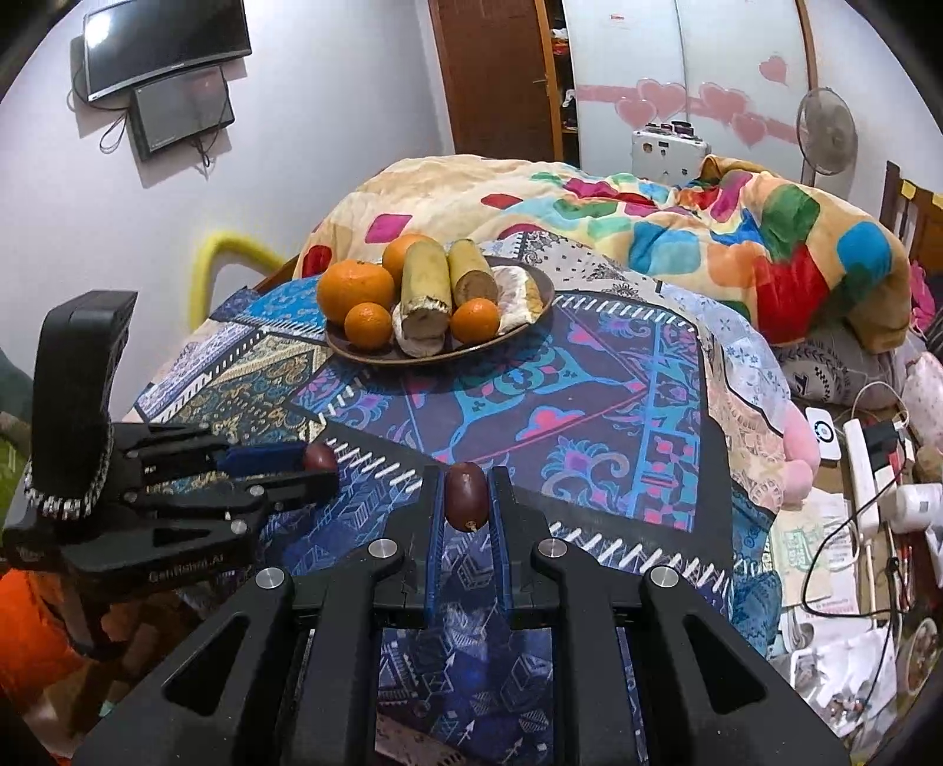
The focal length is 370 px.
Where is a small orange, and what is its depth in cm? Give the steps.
Position in the image: (476, 320)
Edge pixels: (451, 321), (499, 321)
Size in the image = 499 - 451 = 48 px
Physical size ≈ 3.1 cm
Depth = focal length * physical size / size in the image = 370 * 3.1 / 48 = 23.9 cm
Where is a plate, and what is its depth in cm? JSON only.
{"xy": [401, 360], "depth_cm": 23.1}
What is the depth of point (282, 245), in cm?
139.0
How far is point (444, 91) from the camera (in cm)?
207.4
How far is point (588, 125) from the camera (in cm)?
149.5
